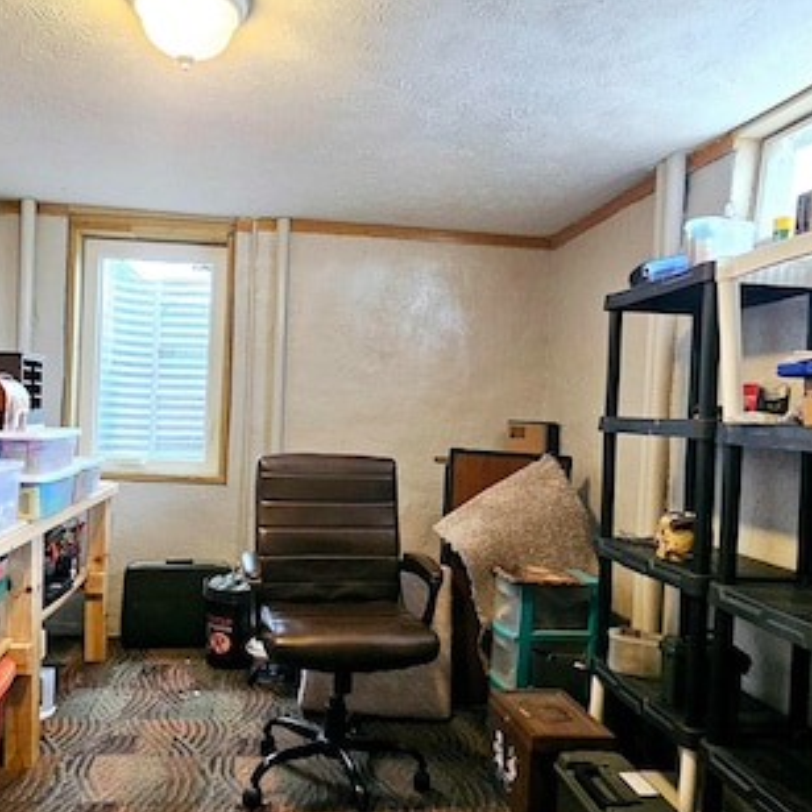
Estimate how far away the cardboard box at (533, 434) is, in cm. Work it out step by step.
Edges: (505, 435), (561, 438)
Physical span ≈ 28.3 cm
Span in the image = √((561 - 505)² + (438 - 435)²) = 56 px
Focal length ≈ 670 px
Depth = focal length · physical span / span in the image = 670 · 28.3 / 56 = 338.6 cm
